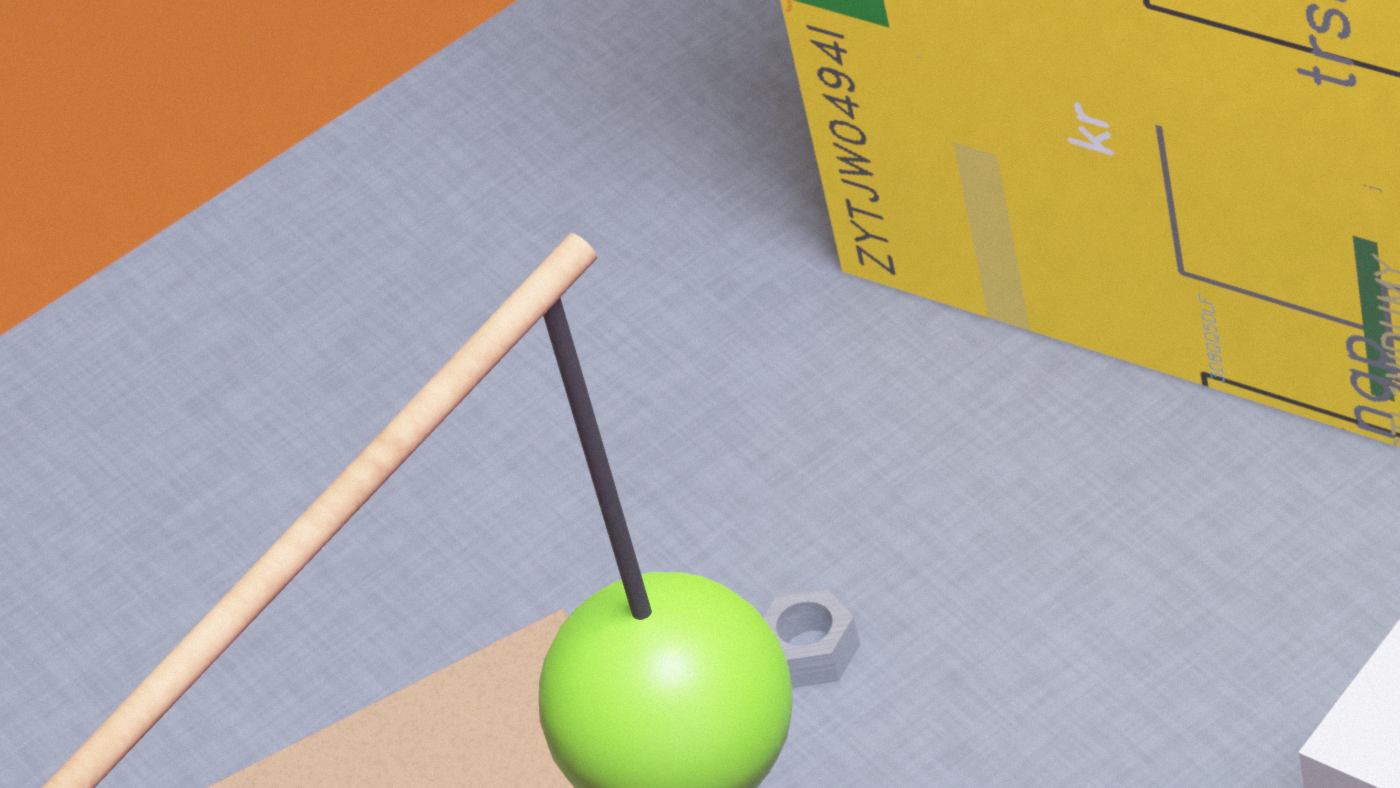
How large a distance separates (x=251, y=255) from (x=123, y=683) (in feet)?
0.449

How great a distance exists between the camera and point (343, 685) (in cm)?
107.9

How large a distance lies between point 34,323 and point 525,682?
239mm

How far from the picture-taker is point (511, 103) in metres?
1.202

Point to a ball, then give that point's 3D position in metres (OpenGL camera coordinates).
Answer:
(666, 689), at (-0.005, -0.045, -0.723)

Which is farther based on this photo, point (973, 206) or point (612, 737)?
point (973, 206)

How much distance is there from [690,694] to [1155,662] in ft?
1.095

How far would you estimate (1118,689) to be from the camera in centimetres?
103.7

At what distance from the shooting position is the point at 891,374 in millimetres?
1114

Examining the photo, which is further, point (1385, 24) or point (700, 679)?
point (1385, 24)

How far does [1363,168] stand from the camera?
1.006 meters

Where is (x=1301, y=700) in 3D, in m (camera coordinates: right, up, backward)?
(0.130, -0.066, -1.026)

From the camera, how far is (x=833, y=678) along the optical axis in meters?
1.052

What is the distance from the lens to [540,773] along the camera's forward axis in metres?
0.975

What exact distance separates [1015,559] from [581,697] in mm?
353

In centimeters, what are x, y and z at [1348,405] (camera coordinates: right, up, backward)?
(14.6, -0.3, -106.8)

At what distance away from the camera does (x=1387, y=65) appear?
0.979 meters

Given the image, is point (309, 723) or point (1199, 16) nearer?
point (1199, 16)
